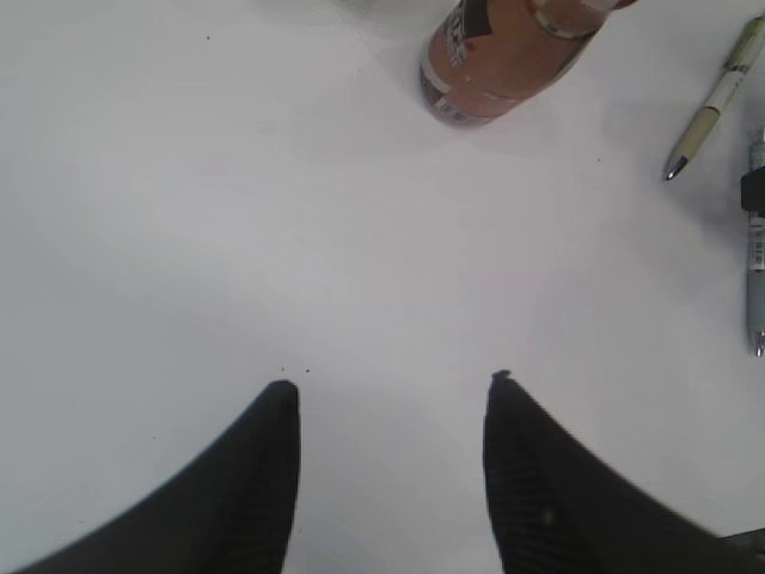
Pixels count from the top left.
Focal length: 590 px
nearest to tool tip (the bottle vs the pen seen at [747, 48]) - the bottle
